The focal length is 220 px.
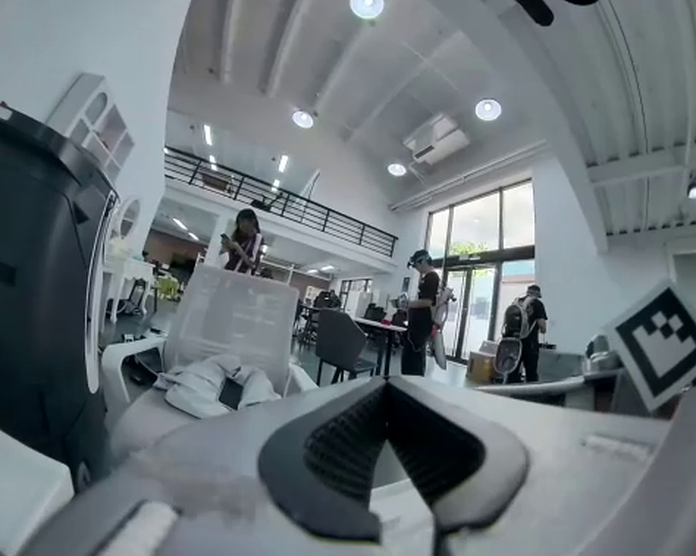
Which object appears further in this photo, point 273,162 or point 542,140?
point 273,162

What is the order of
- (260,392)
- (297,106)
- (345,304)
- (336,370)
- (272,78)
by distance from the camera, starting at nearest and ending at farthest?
(260,392), (336,370), (272,78), (297,106), (345,304)

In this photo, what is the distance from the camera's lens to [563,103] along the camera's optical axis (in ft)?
2.565

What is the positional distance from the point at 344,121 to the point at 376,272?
499.9 cm

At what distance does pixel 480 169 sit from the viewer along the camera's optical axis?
4.327 m

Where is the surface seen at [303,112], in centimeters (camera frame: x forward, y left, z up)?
(431.4, 113.4, 375.2)

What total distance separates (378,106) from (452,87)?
199.3 cm

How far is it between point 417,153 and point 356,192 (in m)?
2.767

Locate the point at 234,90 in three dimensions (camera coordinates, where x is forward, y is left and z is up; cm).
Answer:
(490.9, 347.2, 527.8)

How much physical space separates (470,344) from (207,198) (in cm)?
706.1

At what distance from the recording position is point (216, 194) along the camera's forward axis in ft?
16.195

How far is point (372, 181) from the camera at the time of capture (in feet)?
23.048

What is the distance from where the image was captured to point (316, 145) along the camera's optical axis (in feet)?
20.279

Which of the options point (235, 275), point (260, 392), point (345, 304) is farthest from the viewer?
point (345, 304)

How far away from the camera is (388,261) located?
6983mm

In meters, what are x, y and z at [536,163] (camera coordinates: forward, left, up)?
(3.277, -3.898, 2.420)

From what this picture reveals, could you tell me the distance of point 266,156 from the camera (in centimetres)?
633.7

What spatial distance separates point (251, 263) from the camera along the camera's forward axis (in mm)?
2087

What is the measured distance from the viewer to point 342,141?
6.419 meters

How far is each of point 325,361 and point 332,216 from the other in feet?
18.261

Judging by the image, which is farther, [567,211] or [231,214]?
[231,214]

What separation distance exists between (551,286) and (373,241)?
5163 mm

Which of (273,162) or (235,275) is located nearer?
(235,275)
